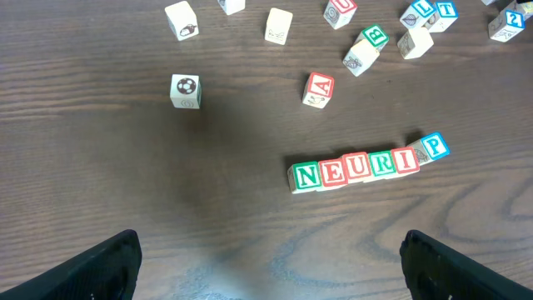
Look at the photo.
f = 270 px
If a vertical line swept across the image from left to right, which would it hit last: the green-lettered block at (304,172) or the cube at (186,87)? the green-lettered block
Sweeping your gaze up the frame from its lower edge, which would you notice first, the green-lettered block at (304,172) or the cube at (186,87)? the green-lettered block
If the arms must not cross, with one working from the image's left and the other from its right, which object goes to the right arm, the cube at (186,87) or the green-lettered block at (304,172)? the green-lettered block
